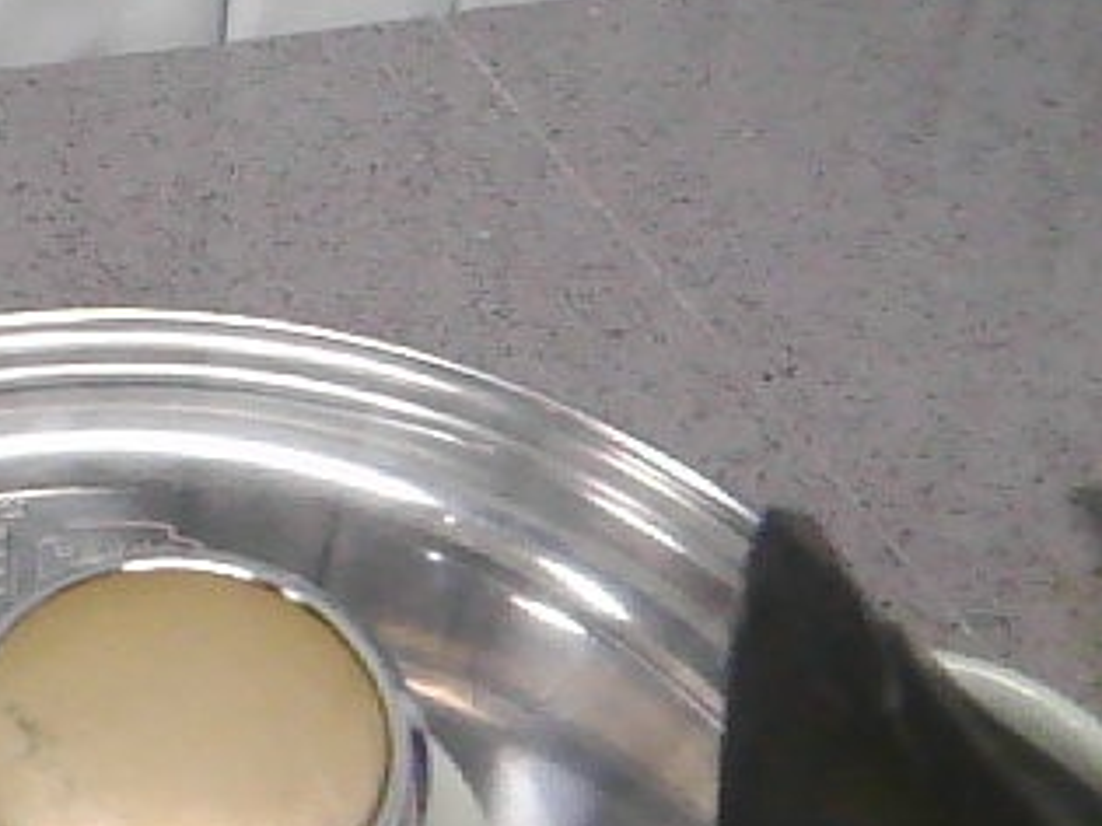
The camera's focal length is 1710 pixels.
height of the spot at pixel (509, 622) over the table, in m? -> about 0.120 m
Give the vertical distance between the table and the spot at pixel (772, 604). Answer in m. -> about 0.237 m
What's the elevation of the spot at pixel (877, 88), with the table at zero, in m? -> about 0.000 m
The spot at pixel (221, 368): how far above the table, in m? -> about 0.140 m
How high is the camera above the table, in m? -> about 0.317 m
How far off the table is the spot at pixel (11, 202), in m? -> about 0.000 m
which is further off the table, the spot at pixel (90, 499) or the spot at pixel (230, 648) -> the spot at pixel (230, 648)
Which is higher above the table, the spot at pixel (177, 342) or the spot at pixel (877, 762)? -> the spot at pixel (877, 762)
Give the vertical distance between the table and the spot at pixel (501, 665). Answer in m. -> about 0.115 m
